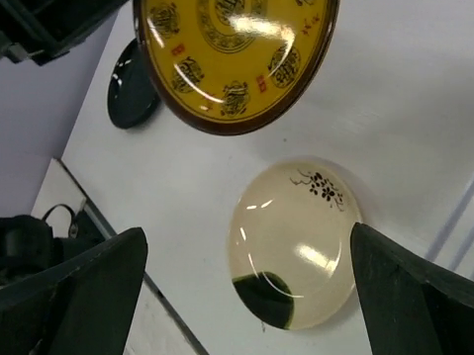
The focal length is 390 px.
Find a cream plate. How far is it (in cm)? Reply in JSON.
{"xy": [294, 242], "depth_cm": 36.6}
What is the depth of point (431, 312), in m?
0.080
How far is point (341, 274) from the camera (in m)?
0.328
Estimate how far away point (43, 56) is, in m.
0.243
